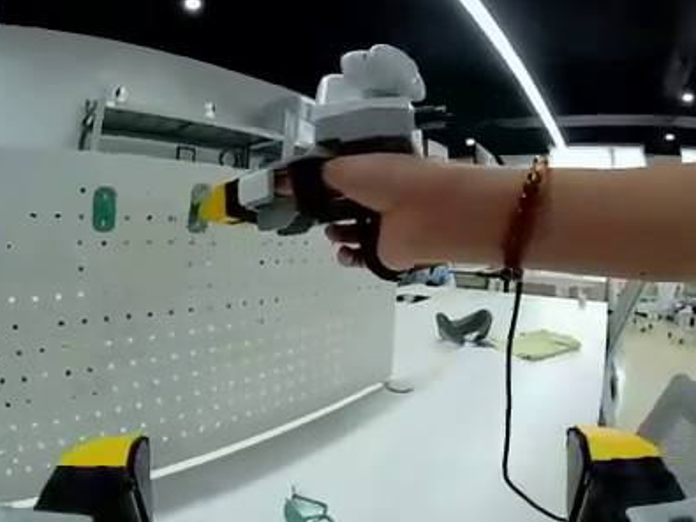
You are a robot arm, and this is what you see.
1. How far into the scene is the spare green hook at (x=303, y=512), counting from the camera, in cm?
About 33.5 cm.
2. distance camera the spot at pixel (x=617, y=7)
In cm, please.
197.1 cm from the camera.
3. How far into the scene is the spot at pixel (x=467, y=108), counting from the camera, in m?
It's roughly 4.810 m from the lens.
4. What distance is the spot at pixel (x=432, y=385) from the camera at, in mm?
Approximately 715 mm.
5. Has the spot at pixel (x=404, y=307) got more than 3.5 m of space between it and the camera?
nope
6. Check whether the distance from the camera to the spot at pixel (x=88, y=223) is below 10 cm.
nope
